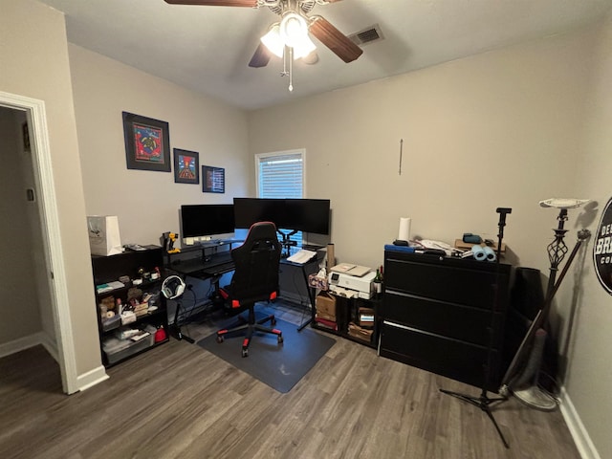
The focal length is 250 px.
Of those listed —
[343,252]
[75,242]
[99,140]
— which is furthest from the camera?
[343,252]

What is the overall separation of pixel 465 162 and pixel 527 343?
153 centimetres

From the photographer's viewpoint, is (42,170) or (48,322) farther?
(48,322)

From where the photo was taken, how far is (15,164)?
228 cm

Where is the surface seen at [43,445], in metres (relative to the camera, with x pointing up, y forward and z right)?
(-1.29, 1.50, -1.58)

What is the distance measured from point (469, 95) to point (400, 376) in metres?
2.53

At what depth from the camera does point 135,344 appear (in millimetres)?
2299

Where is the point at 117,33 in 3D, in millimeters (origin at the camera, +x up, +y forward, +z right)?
(1480, 1887, -1429)

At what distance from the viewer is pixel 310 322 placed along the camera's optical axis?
293cm

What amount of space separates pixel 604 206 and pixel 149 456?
307cm

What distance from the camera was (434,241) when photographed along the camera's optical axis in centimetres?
240

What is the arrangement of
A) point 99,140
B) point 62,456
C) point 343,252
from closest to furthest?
point 62,456 → point 99,140 → point 343,252

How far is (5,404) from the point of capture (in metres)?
1.77

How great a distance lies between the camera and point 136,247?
7.80 feet

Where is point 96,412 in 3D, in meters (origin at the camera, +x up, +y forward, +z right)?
(-1.26, 1.72, -1.45)

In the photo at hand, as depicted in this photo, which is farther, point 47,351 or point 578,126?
point 47,351

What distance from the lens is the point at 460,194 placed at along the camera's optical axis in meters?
2.33

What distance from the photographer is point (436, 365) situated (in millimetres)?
2125

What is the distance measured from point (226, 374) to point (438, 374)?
1.80 meters

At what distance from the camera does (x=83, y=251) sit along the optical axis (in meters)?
1.87

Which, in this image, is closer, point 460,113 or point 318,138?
point 460,113

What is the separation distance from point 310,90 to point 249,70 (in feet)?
2.58

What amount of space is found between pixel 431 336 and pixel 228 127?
3362 millimetres
